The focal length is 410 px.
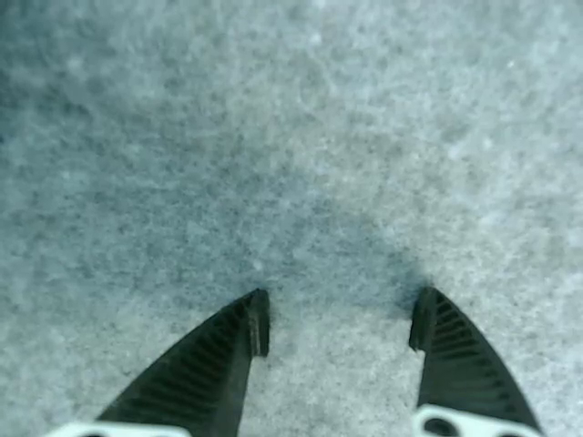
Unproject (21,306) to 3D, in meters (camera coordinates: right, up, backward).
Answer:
(-0.081, -0.025, -0.119)

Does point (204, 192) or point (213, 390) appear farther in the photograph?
point (204, 192)

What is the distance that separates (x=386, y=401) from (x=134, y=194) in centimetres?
9.6

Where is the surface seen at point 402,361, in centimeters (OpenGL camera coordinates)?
(3.0, -4.2, -12.2)

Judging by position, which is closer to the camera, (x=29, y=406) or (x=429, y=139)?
(x=429, y=139)

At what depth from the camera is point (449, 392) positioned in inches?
3.17

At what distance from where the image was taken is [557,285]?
4.47 inches

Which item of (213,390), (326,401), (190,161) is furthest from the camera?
(326,401)

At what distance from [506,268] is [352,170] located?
0.05 metres

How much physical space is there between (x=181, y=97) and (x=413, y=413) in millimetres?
112

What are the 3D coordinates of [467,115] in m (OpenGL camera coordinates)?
(0.040, 0.025, -0.100)

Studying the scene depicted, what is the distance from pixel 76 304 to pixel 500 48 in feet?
0.43

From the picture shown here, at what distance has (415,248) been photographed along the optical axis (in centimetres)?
11.1

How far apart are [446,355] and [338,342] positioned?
0.122 feet

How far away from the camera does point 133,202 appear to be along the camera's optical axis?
4.28 inches

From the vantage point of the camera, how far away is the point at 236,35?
0.10m

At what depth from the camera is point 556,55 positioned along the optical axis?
96 millimetres

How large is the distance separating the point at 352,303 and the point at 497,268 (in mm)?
41

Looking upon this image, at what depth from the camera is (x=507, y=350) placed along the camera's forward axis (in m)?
0.12

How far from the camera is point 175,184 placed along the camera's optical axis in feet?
0.35

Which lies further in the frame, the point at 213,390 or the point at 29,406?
the point at 29,406

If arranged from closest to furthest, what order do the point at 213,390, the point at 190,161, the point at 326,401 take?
the point at 213,390 → the point at 190,161 → the point at 326,401

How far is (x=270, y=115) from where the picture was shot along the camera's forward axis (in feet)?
0.33
